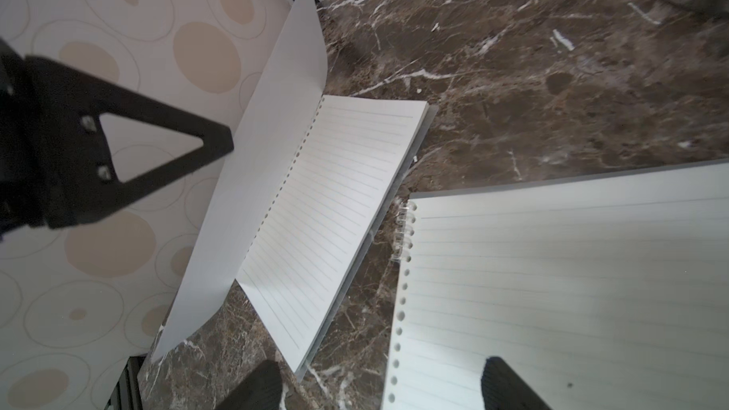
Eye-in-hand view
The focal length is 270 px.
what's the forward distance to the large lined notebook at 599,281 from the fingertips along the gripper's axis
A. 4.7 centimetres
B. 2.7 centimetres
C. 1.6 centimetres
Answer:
A. 4.7 centimetres
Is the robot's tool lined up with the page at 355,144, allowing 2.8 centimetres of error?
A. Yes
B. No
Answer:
B. No
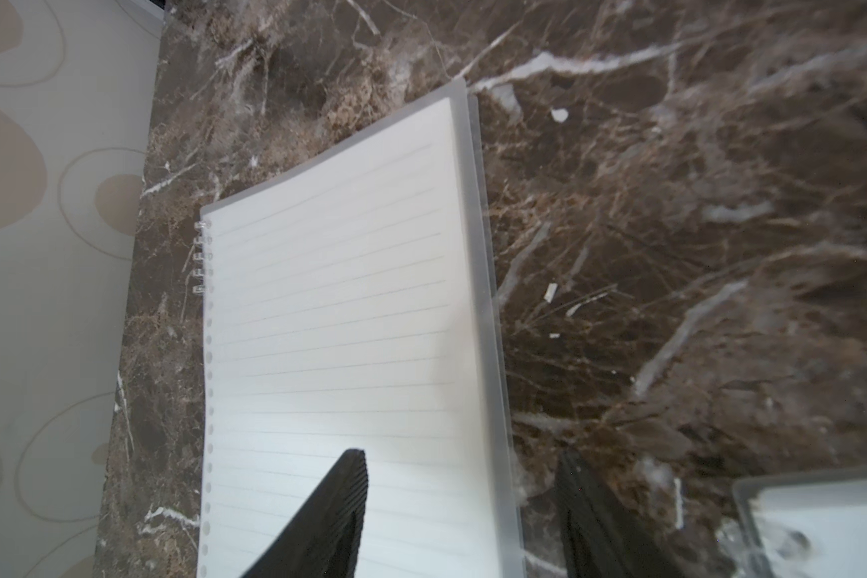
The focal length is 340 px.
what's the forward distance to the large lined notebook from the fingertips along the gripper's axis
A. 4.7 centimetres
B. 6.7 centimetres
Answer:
B. 6.7 centimetres
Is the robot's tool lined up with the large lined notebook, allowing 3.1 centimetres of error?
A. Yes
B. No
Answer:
B. No
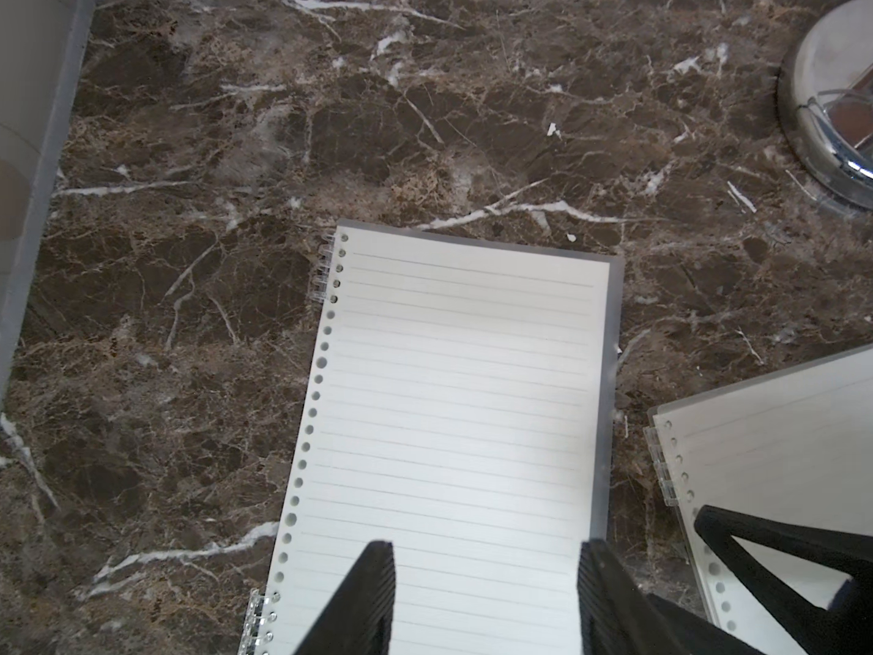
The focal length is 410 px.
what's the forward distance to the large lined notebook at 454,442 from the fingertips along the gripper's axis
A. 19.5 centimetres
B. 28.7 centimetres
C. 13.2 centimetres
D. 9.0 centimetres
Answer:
C. 13.2 centimetres
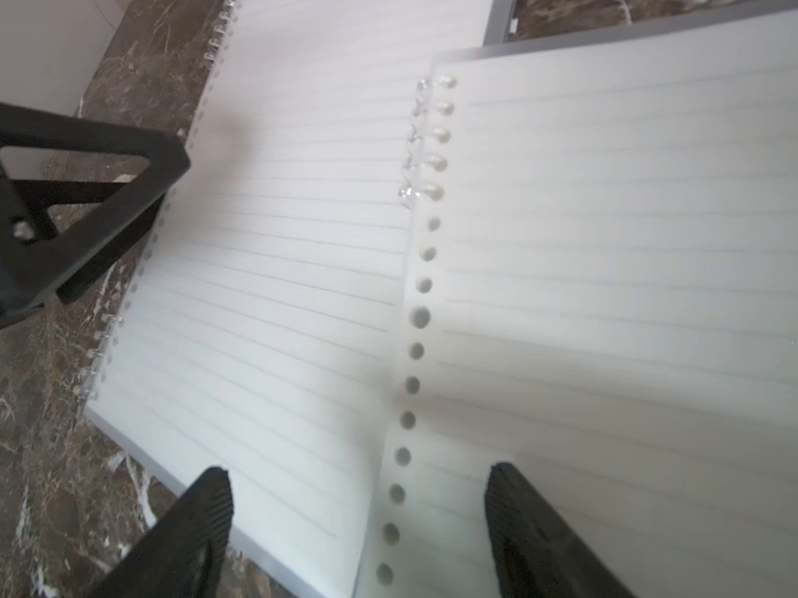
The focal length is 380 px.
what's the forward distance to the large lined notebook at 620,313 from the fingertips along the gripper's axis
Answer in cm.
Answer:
2.4 centimetres
